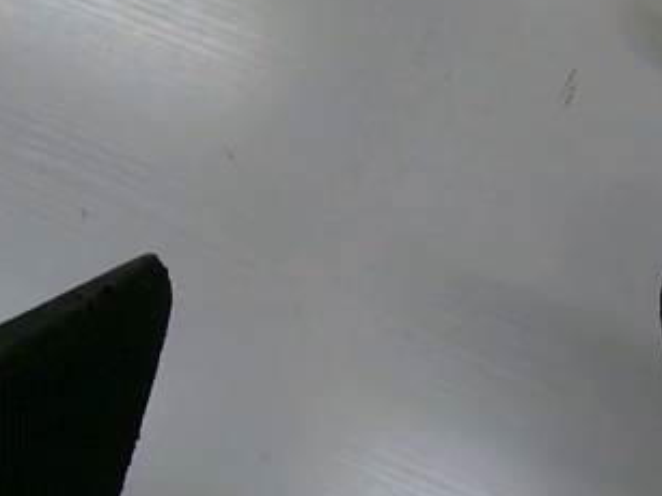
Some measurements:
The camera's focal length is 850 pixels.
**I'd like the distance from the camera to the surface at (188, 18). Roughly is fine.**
39 cm.

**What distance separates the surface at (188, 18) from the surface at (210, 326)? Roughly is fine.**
Somewhere around 14 cm.

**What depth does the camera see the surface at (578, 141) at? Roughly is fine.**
It's roughly 39 cm from the lens.

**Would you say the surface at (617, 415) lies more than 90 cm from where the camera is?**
No.

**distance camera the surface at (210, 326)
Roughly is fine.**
Its depth is about 41 cm.

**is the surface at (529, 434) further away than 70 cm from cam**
No.

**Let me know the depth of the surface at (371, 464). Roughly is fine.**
41 cm from the camera.

